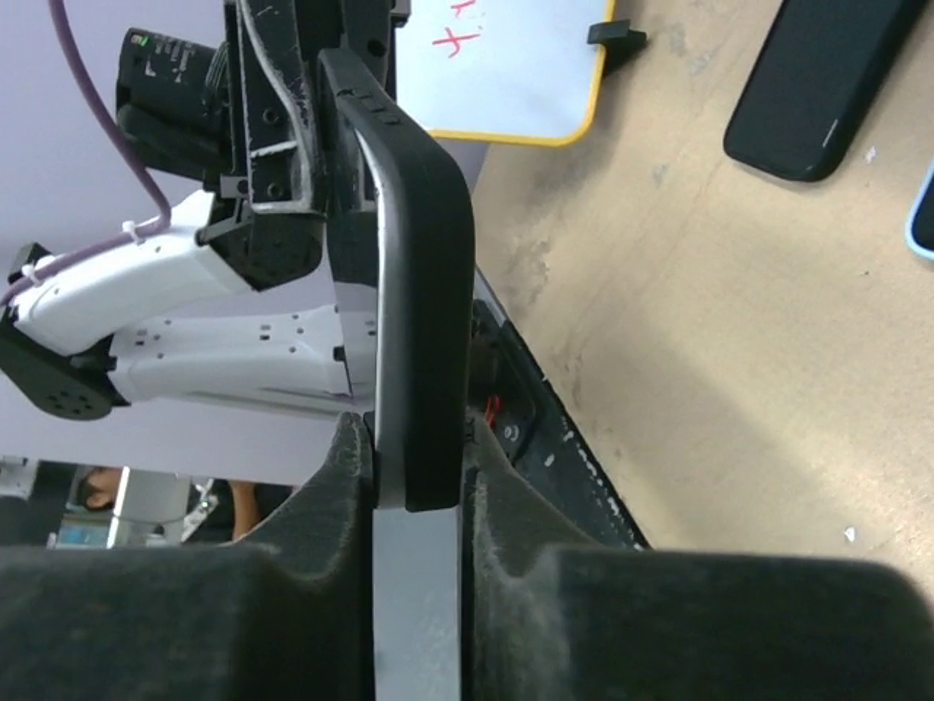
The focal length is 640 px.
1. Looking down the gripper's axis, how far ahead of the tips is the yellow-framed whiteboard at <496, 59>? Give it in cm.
about 41 cm
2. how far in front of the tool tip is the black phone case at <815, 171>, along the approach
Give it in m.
about 0.17 m
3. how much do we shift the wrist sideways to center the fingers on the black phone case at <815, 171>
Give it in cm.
right 18 cm
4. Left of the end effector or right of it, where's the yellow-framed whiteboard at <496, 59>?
right
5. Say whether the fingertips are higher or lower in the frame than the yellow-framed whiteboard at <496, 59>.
lower
